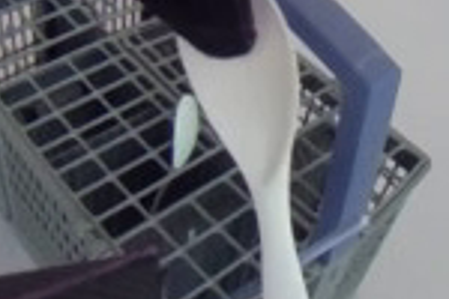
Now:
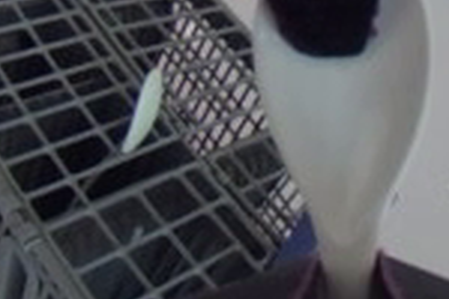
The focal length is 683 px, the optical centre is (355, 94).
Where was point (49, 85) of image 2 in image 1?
[107, 123]
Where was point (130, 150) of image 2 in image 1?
[180, 166]
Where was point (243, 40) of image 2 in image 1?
hidden
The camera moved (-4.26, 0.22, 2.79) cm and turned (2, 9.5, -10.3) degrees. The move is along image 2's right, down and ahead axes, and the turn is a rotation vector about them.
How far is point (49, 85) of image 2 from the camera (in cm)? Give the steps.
In image 1: (107, 123)
Lens distortion: too large to triangulate
Estimated depth ≈ 23.7 cm
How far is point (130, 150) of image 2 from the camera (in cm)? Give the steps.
In image 1: (180, 166)
Lens distortion: too large to triangulate
Estimated depth ≈ 22.8 cm
